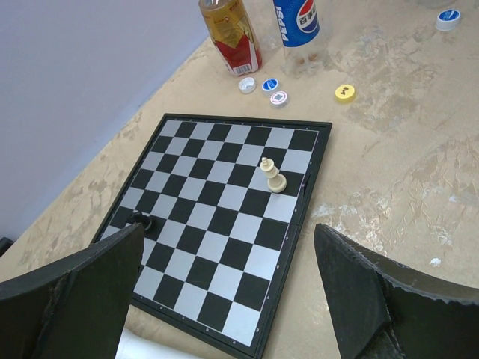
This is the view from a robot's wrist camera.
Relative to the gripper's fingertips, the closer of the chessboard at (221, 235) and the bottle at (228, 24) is the chessboard.
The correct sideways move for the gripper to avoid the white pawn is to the left.
